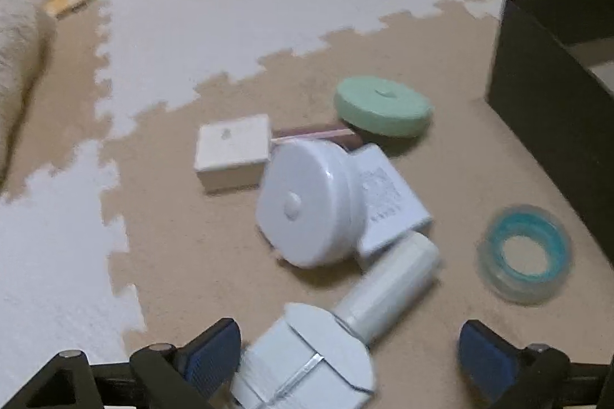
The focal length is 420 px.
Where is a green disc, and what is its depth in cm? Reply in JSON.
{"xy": [383, 105], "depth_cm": 19.8}
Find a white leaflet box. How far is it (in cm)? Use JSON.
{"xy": [389, 199], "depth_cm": 17.6}
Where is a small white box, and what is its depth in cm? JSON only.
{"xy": [233, 150], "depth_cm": 19.9}
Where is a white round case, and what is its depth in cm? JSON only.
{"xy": [305, 207], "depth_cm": 16.2}
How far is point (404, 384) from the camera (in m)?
0.159
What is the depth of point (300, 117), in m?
0.234
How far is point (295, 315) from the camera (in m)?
0.151
